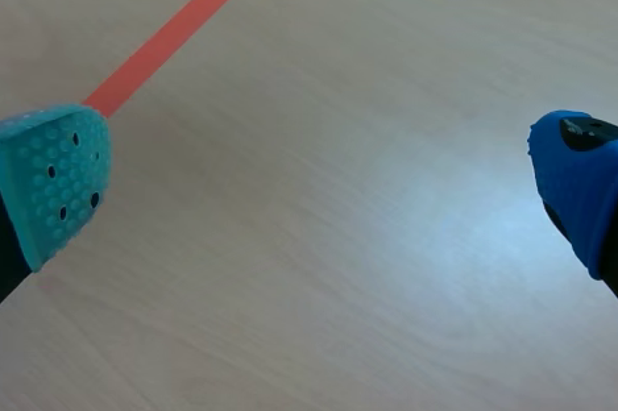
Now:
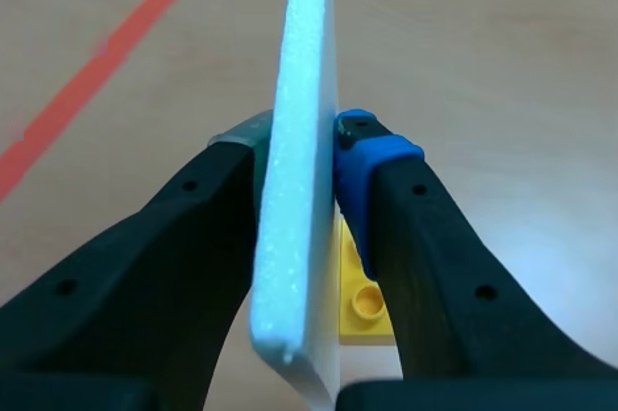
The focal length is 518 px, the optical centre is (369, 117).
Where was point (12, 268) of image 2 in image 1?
[245, 37]
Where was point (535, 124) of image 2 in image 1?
out of view
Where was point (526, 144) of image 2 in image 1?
out of view
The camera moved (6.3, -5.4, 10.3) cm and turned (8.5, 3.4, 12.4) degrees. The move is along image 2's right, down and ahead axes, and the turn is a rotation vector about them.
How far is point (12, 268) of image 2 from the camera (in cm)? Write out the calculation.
Same point in image 1: (245, 37)
Lens distortion: too large to triangulate
Estimated depth ~ 24.6 cm
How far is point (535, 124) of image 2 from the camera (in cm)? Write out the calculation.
Same point in image 1: out of view, so can't triangulate
Estimated depth ~ 31.4 cm
